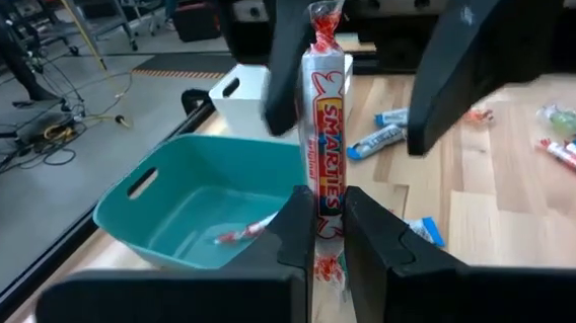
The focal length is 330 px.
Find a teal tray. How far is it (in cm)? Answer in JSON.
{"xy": [213, 181], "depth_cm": 41.9}
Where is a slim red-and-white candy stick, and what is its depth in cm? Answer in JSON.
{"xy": [230, 236], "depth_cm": 34.8}
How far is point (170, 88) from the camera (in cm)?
290.9
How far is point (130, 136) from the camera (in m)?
2.36
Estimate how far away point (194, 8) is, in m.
3.63
